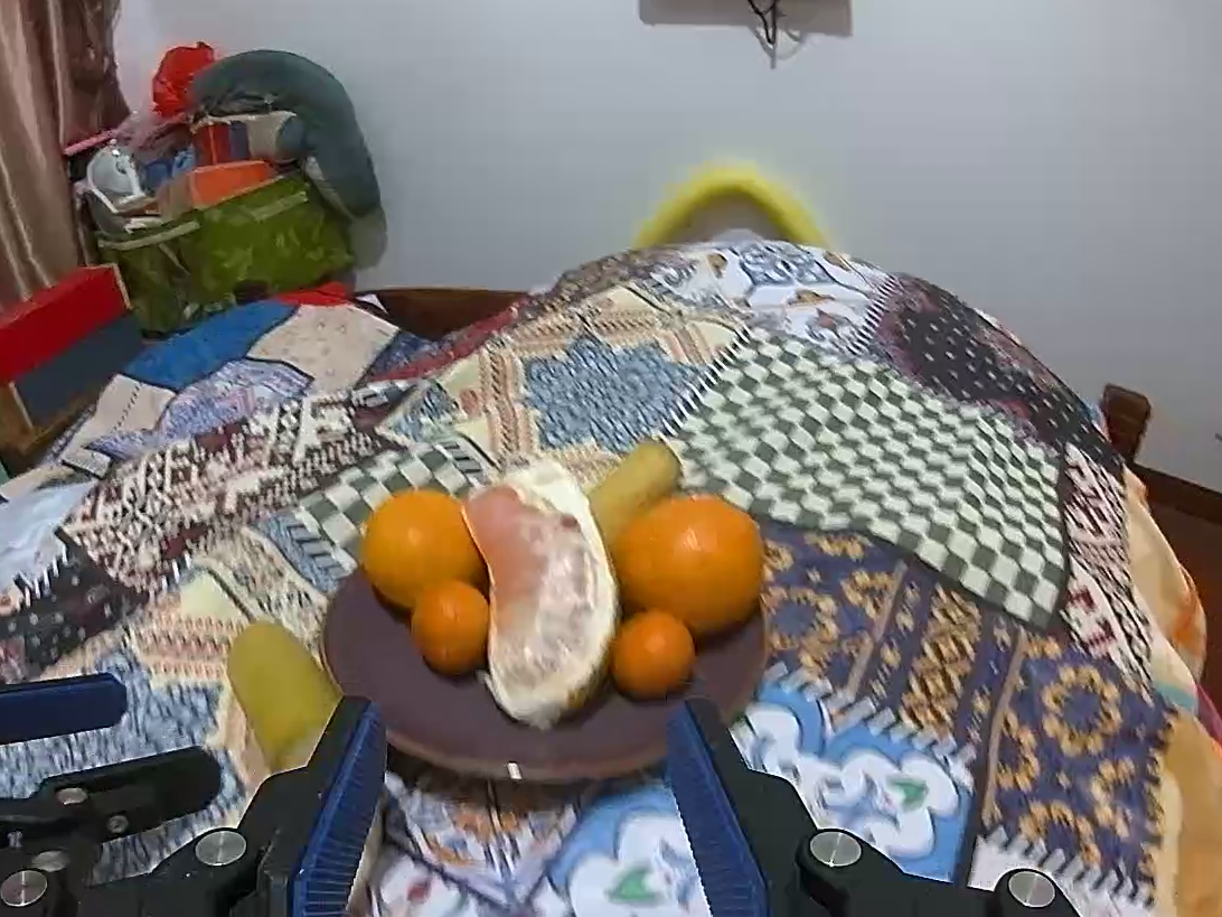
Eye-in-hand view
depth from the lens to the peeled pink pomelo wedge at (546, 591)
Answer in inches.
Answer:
around 10.7 inches
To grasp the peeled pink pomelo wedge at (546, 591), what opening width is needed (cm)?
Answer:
around 5.1 centimeters
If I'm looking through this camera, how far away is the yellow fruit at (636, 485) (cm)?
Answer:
around 33.6 centimeters
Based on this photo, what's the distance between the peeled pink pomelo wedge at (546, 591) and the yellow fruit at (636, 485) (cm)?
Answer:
around 9.3 centimeters
